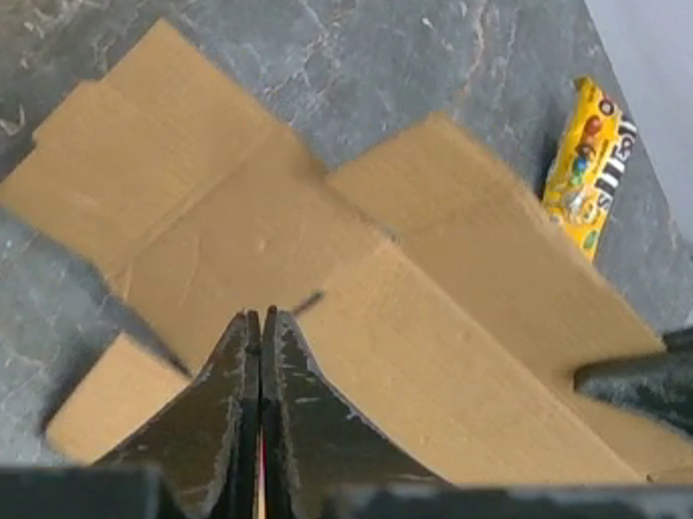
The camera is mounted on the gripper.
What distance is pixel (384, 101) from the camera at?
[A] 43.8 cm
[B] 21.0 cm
A
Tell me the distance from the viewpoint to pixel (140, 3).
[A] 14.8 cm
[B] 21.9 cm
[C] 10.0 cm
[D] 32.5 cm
D
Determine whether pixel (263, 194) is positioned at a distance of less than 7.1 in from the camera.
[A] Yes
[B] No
B
